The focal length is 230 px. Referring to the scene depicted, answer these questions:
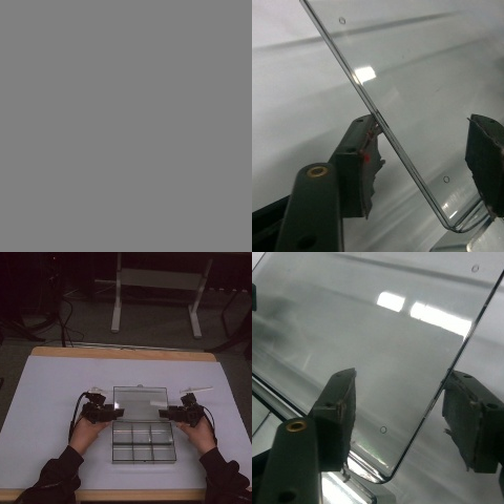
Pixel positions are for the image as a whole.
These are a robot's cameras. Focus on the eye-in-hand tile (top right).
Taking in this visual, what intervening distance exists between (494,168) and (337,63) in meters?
0.129

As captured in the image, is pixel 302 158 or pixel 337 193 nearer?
pixel 337 193

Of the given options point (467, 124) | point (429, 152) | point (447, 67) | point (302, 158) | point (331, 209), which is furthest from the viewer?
point (447, 67)

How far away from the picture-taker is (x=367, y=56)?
6.98 inches

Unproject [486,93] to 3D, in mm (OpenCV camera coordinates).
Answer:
(99, -29, 199)

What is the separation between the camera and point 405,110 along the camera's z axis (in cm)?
16.3

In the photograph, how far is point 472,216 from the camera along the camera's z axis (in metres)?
0.080

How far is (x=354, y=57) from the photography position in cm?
17.3

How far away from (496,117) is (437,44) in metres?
0.087

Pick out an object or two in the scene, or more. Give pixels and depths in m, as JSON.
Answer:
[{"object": "lid", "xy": [432, 67], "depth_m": 0.194}]

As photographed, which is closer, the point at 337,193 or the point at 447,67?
the point at 337,193

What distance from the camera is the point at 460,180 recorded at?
148mm

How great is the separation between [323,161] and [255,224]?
65 millimetres

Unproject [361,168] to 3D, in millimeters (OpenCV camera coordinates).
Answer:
(-5, 14, 75)

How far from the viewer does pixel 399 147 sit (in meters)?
0.147

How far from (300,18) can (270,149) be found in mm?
106

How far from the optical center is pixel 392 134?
0.148 metres

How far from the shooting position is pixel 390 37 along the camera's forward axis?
7.71 inches
